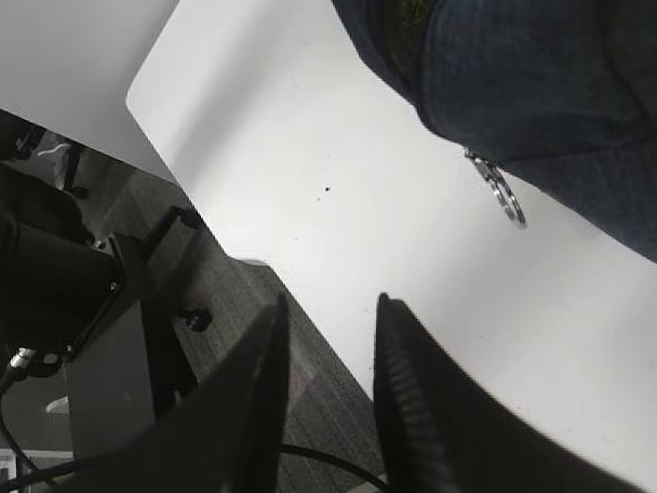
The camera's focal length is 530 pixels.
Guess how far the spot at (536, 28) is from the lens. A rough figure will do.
0.12 meters.
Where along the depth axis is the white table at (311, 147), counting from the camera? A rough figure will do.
0.41 meters.
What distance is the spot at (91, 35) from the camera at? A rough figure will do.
0.71 meters.
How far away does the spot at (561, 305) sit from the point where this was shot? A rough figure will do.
0.25 meters.
